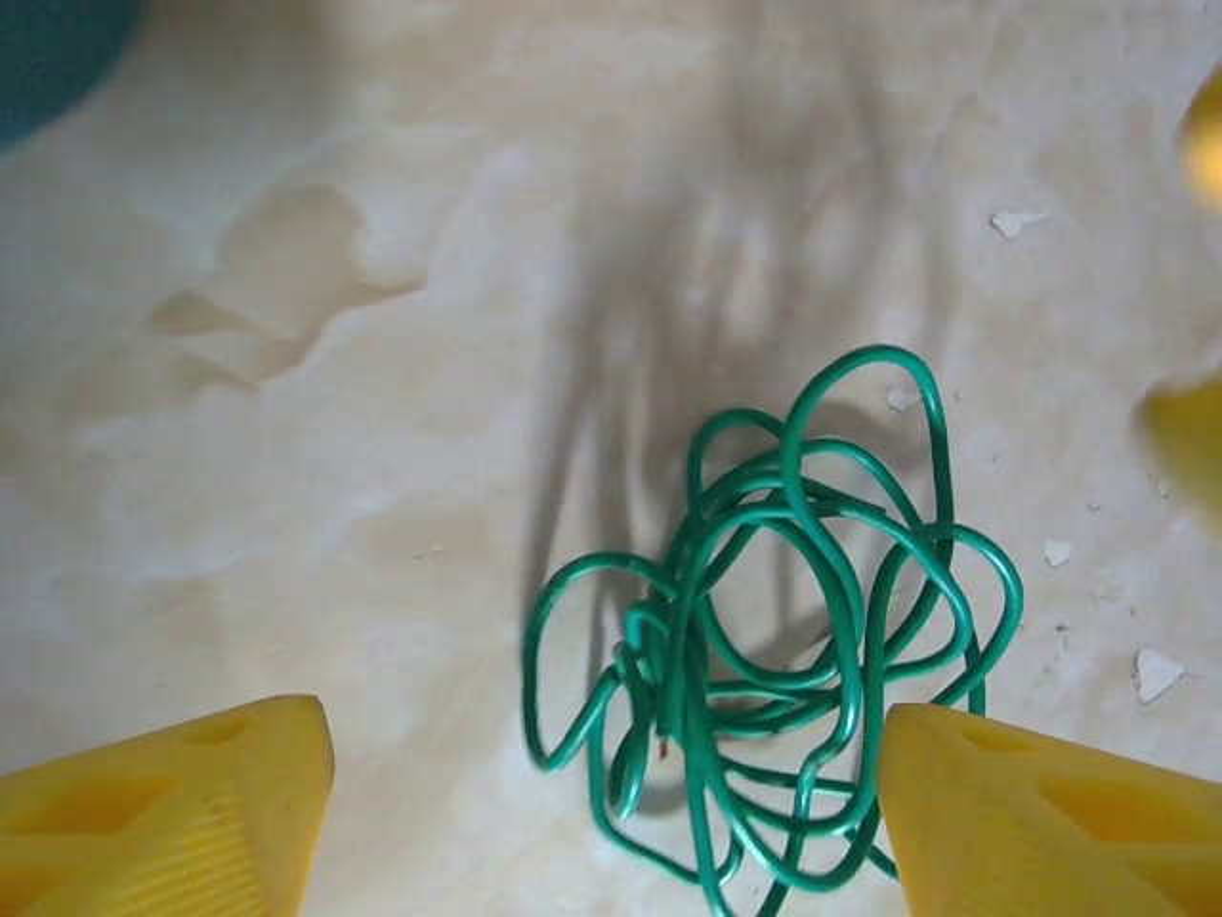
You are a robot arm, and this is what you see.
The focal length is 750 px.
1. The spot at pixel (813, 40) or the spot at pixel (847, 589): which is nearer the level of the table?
spot at pixel (813, 40)
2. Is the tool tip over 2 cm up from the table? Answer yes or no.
yes
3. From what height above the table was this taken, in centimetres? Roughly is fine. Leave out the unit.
14
